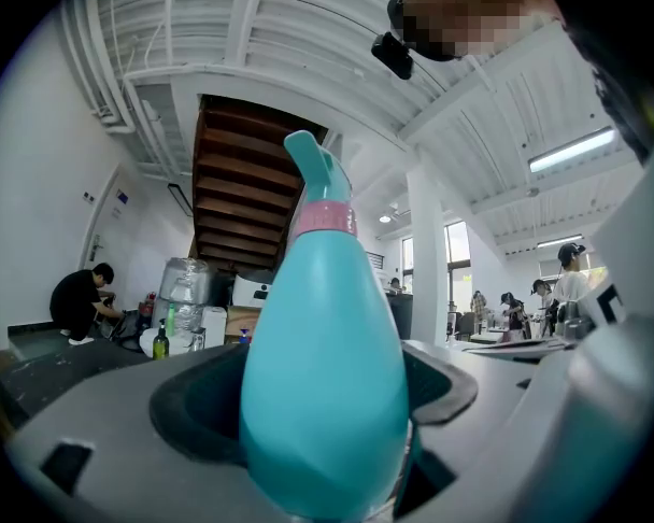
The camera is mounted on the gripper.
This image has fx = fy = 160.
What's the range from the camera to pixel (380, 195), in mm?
6004

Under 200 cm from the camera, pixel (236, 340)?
Yes.

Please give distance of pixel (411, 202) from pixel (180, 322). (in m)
2.548

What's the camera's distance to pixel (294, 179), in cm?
175.2

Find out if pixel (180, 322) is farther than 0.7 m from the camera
Yes.

